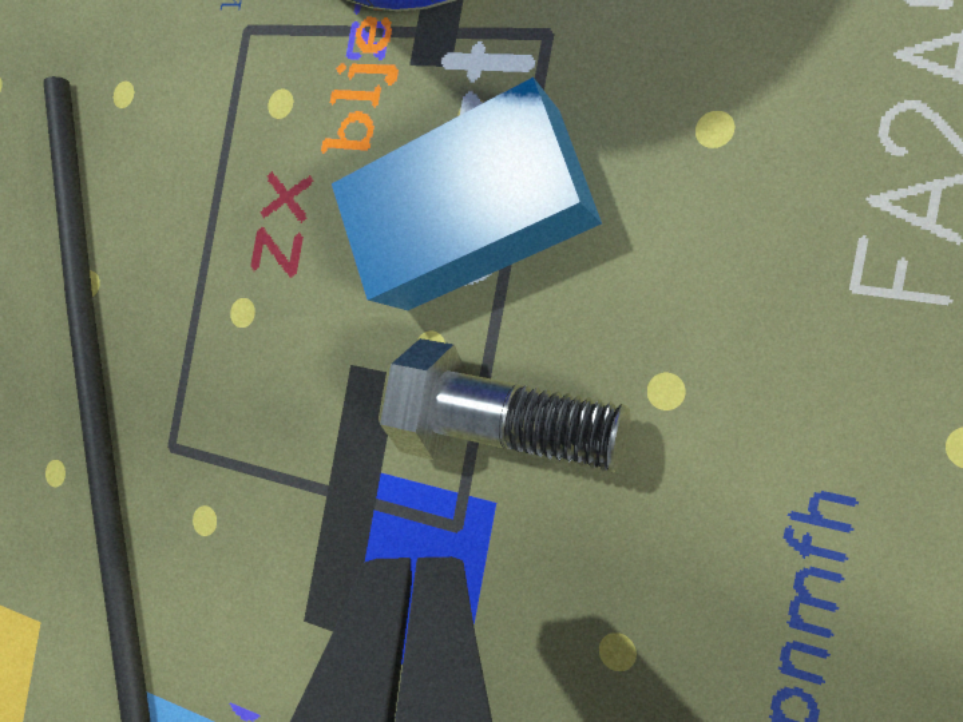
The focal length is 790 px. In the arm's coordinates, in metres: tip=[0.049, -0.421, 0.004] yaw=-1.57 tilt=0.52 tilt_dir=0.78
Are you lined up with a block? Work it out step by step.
Block: pixel (466, 199)
Spot straight below the gripper: (501, 533)
Error right in the picture ≈ 0.001 m
Error up in the picture ≈ 0.060 m
Picture right, in the arm's axes = (cos(yaw), sin(yaw)) = (cos(-1.57), sin(-1.57)) = (0.001, -1.000)
Picture up, in the arm's axes = (-sin(yaw), cos(yaw)) = (1.000, 0.001)
Move = error right · picture right + error up · picture up = 0.001 · (0.001, -1.000) + 0.060 · (1.000, 0.001) = (0.060, -0.001) m
New position = tip + move = (0.049, -0.421) + (0.060, -0.001) = (0.109, -0.422) m
Distance to move = √(0.060² + (-0.001)²) = 0.060 m
Lined up (within 0.02 m)? 0.060 ≥ 0.02, so no
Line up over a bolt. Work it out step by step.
Bolt: pixel (494, 412)
Spot straight below the gripper: (501, 533)
Error right in the picture ≈ 0.005 m
Error up in the picture ≈ 0.023 m
Picture right, in the arm's axes = (cos(yaw), sin(yaw)) = (cos(-1.57), sin(-1.57)) = (0.001, -1.000)
Picture up, in the arm's axes = (-sin(yaw), cos(yaw)) = (1.000, 0.001)
Move = error right · picture right + error up · picture up = 0.005 · (0.001, -1.000) + 0.023 · (1.000, 0.001) = (0.023, -0.005) m
New position = tip + move = (0.049, -0.421) + (0.023, -0.005) = (0.072, -0.426) m
Distance to move = √(0.023² + (-0.005)²) = 0.024 m
Lined up before moving (within 0.02 m)? 0.024 ≥ 0.02, so no
